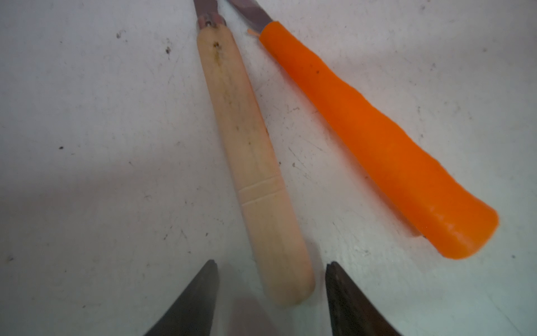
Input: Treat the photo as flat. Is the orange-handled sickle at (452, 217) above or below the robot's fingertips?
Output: above
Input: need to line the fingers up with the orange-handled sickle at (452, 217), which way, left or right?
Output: right
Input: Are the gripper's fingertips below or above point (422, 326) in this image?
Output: above
